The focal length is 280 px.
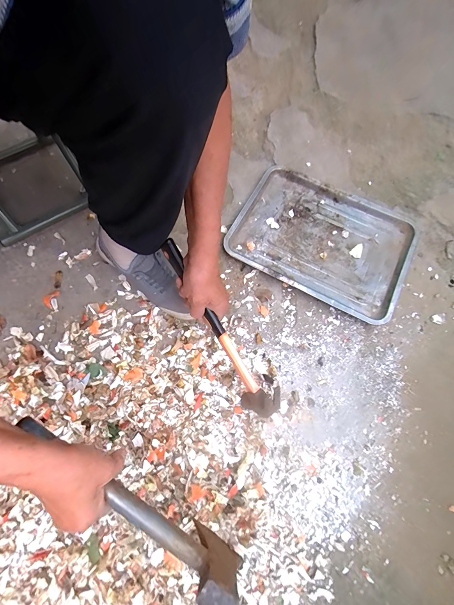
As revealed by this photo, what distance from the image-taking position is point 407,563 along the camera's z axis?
0.488 meters

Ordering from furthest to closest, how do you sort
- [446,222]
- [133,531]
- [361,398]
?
[446,222] → [361,398] → [133,531]

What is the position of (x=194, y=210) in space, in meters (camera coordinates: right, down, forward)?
(-0.046, -0.129, 0.393)

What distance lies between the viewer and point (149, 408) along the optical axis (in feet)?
1.679

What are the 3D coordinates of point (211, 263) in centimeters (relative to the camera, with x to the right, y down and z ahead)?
(-2.3, -5.7, 40.9)

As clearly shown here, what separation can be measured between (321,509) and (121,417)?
0.392m

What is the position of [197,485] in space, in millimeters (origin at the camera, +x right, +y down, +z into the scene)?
(-48, 306, 468)

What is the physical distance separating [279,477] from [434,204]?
0.832 metres

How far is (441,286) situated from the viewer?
0.683m

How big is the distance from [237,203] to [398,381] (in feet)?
1.774

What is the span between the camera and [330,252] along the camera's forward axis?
0.666 metres

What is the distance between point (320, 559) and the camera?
18.70 inches

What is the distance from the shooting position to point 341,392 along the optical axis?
567mm

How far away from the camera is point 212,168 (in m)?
0.373

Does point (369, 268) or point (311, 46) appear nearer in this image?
point (369, 268)

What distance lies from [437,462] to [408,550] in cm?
16.2

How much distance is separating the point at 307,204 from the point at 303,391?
458 mm

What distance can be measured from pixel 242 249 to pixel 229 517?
1.679ft

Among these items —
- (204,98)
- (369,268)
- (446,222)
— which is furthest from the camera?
(446,222)

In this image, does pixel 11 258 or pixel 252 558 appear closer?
pixel 252 558

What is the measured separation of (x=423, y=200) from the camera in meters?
0.799

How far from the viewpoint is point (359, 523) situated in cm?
49.8

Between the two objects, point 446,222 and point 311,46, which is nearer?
point 446,222
